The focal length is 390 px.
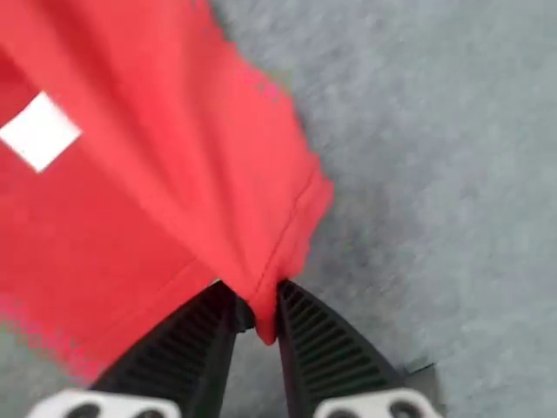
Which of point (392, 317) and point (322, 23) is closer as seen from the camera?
point (322, 23)

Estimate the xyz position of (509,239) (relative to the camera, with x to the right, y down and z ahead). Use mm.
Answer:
(169, 23, 300)

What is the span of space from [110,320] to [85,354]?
0.019 m

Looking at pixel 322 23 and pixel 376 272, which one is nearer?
pixel 322 23

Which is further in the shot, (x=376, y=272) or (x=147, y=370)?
(x=376, y=272)

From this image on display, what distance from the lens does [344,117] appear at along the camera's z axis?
23.2 centimetres

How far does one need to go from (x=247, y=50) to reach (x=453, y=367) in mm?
267

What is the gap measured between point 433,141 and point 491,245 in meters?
0.097

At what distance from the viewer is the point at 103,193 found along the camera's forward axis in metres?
0.178

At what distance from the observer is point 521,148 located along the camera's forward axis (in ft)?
0.956

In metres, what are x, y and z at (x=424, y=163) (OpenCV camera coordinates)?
(0.090, -0.030, 0.259)

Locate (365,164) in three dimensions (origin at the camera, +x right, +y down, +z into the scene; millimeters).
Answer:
(48, -28, 242)

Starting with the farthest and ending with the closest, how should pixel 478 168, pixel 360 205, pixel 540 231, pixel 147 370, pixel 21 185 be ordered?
pixel 540 231 → pixel 478 168 → pixel 360 205 → pixel 21 185 → pixel 147 370

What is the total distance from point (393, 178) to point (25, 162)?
0.199 meters

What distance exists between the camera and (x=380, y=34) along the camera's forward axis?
0.234 meters

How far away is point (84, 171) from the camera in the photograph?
0.175m

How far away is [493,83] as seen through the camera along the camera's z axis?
10.71 inches

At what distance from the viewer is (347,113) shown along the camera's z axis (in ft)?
0.764

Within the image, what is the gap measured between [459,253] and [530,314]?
0.103 meters

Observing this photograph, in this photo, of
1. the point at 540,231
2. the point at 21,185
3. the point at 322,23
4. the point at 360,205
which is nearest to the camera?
the point at 21,185

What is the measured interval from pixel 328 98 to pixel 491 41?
0.432ft

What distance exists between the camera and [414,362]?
282 millimetres

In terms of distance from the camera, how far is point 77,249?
0.179 m
